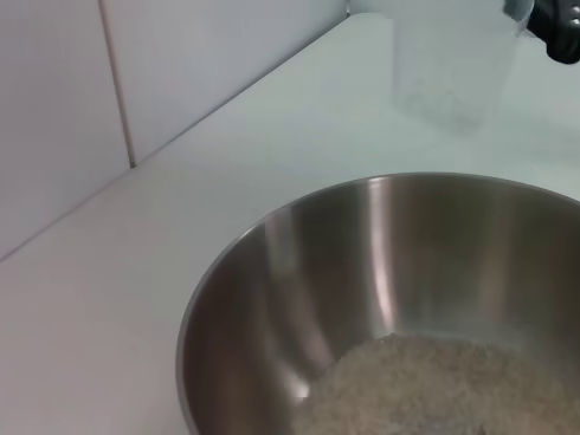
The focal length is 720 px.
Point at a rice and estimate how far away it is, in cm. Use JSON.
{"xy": [450, 388], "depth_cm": 37.2}
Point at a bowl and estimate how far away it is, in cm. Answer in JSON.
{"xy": [391, 259], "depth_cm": 40.1}
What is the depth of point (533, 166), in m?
0.56
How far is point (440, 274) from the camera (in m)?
0.40
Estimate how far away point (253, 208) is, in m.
0.51
